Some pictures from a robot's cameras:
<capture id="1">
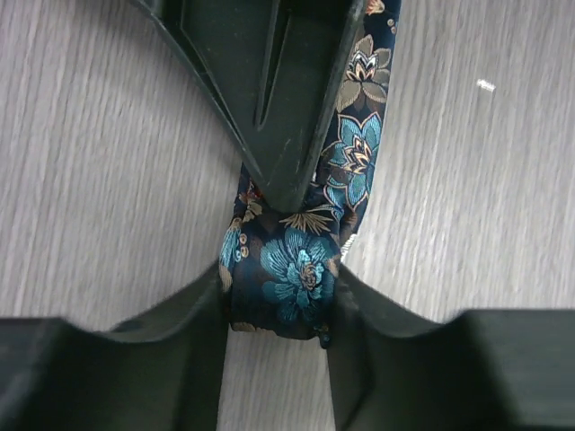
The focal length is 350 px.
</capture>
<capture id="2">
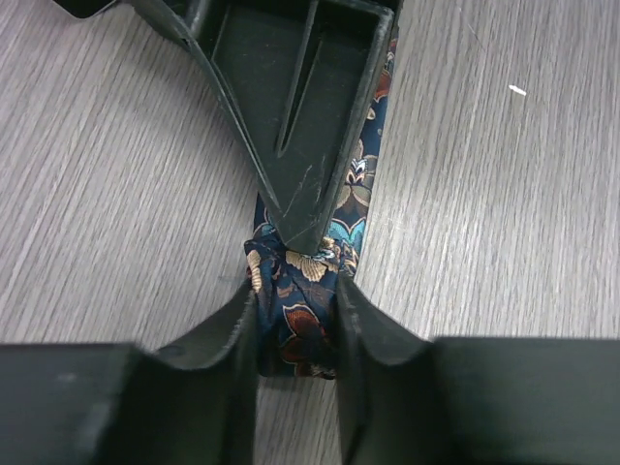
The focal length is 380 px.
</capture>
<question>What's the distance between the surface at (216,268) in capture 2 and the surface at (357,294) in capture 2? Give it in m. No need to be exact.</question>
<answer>0.06 m</answer>
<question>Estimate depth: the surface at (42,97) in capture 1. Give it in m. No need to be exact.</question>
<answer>0.15 m</answer>
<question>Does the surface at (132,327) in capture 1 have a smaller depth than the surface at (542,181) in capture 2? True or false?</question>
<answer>True</answer>
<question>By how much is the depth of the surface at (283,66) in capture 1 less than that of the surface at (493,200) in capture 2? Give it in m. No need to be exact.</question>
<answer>0.06 m</answer>
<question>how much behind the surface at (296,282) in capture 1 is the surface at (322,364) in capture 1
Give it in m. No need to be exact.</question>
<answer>0.04 m</answer>
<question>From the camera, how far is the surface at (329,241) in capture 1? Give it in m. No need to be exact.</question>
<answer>0.12 m</answer>
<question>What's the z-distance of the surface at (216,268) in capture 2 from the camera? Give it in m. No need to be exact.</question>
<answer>0.15 m</answer>
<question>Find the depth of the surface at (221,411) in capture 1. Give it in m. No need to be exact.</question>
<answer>0.15 m</answer>
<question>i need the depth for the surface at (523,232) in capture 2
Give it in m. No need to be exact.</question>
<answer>0.16 m</answer>
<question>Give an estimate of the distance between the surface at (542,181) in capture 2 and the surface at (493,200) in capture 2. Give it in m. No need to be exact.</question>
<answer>0.03 m</answer>
